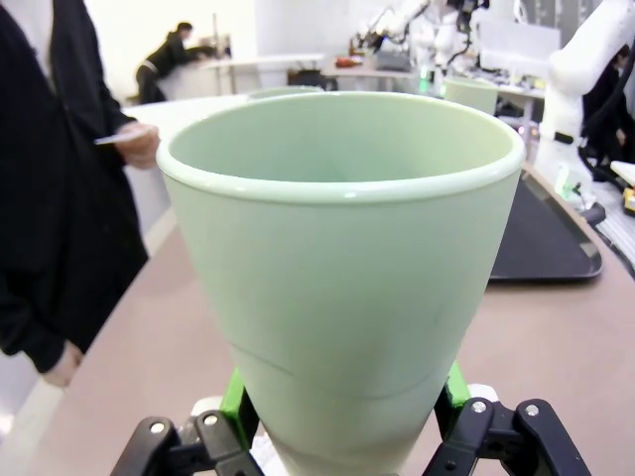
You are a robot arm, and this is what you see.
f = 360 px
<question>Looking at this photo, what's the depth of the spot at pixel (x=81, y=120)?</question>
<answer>45.6 cm.</answer>
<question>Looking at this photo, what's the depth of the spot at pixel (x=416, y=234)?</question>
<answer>5.4 cm.</answer>
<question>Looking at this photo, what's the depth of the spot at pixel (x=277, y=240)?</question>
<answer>5.5 cm.</answer>
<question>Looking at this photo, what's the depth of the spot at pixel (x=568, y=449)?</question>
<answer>6.6 cm.</answer>
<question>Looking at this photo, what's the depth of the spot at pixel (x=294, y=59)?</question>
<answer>316.2 cm.</answer>
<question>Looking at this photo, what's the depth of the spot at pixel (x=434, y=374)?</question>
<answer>8.3 cm.</answer>
